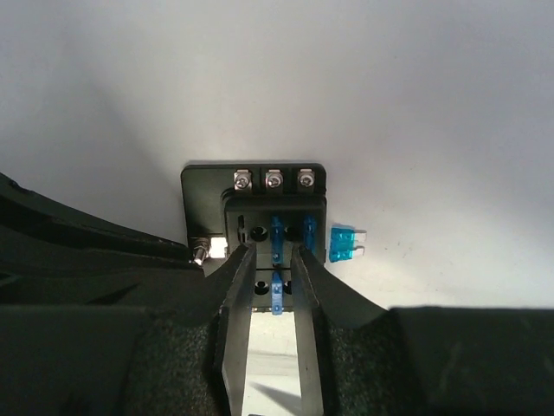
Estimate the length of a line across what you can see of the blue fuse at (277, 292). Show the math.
Real span ≈ 2.3 cm
Endpoints: (277, 270), (277, 315)
Span in the image = 315 − 270 = 45 px
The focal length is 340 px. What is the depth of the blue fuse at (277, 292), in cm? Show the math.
Depth = focal length × real span ÷ span in the image = 340 × 2.3 ÷ 45 = 17.4 cm
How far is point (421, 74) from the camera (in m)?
0.15
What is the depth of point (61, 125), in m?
0.15
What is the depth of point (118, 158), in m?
0.16
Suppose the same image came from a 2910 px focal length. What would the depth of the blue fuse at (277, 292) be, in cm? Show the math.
Depth = focal length × real span ÷ span in the image = 2910 × 2.3 ÷ 45 = 148.7 cm
